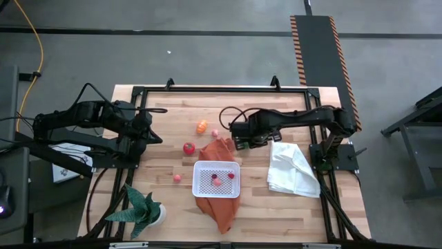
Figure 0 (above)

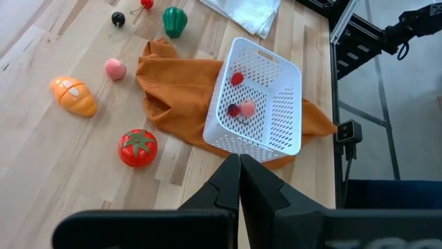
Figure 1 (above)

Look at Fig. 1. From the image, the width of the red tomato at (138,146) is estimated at 5.0 centimeters.
